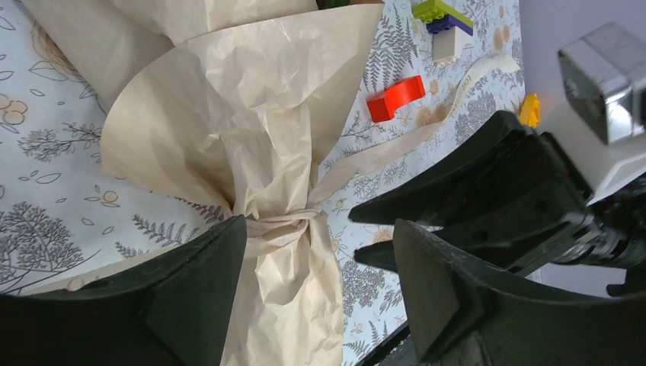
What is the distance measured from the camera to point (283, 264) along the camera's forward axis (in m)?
0.211

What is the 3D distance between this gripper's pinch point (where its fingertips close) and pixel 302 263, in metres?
0.082

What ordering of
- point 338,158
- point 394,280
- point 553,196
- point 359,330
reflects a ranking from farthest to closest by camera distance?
point 394,280, point 359,330, point 338,158, point 553,196

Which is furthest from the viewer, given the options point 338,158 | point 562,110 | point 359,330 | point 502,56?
point 502,56

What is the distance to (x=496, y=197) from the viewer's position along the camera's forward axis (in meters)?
0.203

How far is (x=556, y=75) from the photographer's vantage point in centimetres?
62.6

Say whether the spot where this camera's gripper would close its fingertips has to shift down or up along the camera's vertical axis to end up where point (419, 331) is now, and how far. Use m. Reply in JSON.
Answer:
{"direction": "down", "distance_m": 0.030}

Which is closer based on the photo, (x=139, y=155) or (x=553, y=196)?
(x=553, y=196)

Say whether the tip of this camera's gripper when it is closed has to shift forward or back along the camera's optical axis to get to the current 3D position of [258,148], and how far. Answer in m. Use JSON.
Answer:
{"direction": "forward", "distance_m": 0.029}

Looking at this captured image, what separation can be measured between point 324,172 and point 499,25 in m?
0.476

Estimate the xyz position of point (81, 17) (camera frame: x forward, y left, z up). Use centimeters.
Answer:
(16.6, 12.5, 8.6)

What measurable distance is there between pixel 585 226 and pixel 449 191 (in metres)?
0.076

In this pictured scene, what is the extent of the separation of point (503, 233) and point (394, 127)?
23.9 cm

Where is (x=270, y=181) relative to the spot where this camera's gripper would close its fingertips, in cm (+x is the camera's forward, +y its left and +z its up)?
(3.7, 2.8, 2.2)

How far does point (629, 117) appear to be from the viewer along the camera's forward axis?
13.8 cm

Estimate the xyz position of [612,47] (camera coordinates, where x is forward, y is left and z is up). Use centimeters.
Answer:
(14.1, -12.5, 6.0)

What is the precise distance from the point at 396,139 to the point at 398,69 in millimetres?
85

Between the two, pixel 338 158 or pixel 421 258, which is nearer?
pixel 421 258

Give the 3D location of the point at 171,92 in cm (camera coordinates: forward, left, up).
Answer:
(17.3, 8.1, 5.0)

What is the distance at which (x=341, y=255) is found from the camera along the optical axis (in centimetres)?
33.8

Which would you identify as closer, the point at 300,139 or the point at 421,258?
the point at 421,258

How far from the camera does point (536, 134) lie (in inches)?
7.34

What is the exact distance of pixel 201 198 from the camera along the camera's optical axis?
21.2 cm

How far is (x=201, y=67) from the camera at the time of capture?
157 millimetres

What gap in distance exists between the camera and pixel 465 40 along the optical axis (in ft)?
1.401

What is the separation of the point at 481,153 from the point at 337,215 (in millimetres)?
167

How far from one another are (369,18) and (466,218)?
0.144 meters
